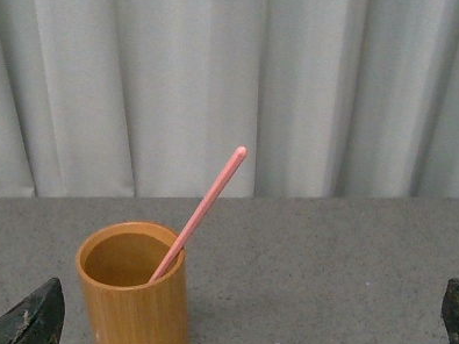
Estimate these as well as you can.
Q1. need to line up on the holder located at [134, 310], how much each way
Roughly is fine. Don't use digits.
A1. fifty-nine millimetres left, one hundred sixty-nine millimetres down

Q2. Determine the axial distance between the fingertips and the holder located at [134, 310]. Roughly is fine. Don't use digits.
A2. one hundred sixty-three millimetres

